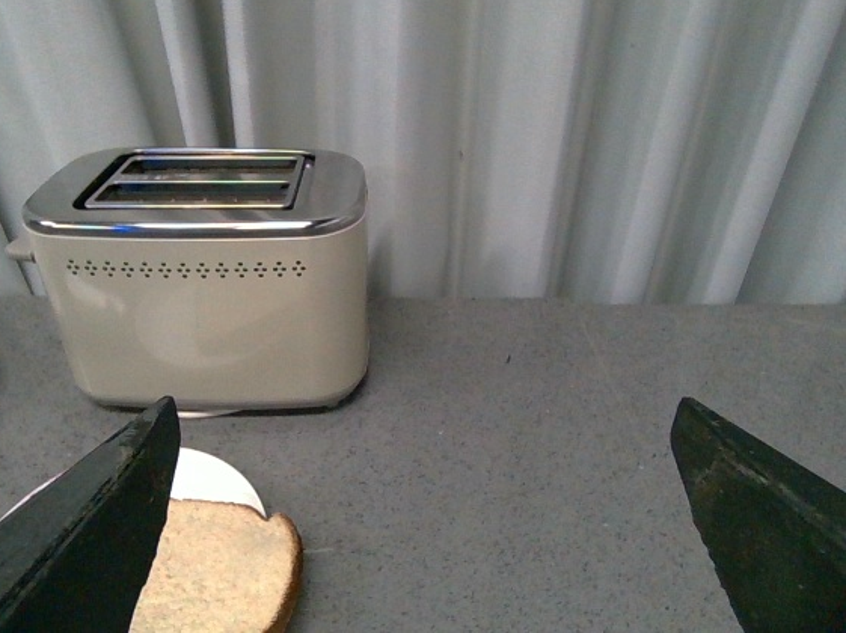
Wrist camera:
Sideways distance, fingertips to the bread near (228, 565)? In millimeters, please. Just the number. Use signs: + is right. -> -88
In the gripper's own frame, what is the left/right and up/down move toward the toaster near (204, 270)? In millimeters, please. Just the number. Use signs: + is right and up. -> (-120, -135)
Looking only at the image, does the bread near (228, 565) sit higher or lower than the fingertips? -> lower
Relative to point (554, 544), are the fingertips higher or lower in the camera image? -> higher
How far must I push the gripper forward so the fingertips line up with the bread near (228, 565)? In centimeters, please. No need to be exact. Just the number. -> 14
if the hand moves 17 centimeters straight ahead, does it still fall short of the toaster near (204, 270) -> yep
